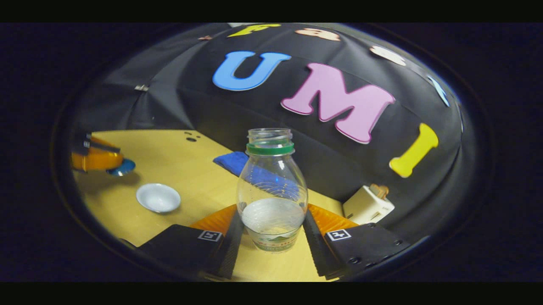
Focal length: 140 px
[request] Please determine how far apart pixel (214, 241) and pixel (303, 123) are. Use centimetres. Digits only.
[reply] 49.1
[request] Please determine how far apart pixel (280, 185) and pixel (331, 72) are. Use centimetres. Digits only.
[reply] 50.0
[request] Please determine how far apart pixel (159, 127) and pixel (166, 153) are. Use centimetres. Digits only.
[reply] 33.8
